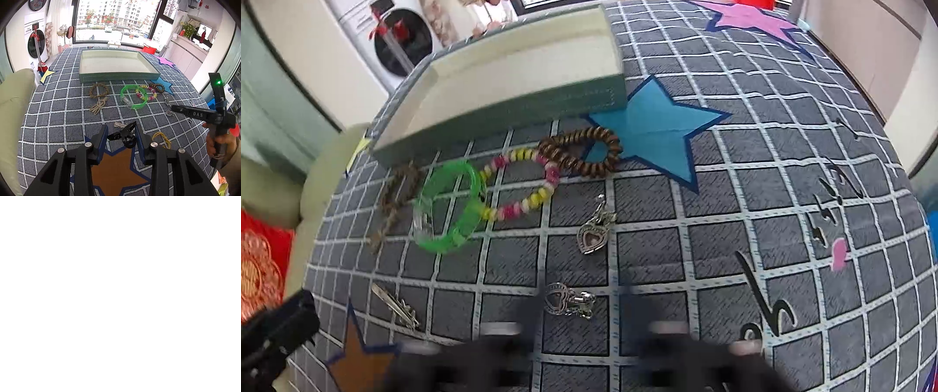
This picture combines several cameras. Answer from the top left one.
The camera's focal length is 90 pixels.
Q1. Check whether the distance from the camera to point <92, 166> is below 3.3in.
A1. No.

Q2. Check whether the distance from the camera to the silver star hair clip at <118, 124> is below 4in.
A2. No.

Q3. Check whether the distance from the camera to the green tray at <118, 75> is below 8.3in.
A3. No.

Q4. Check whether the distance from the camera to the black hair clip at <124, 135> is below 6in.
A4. Yes.

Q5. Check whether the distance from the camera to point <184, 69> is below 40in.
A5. No.

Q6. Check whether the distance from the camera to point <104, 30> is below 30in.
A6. No.

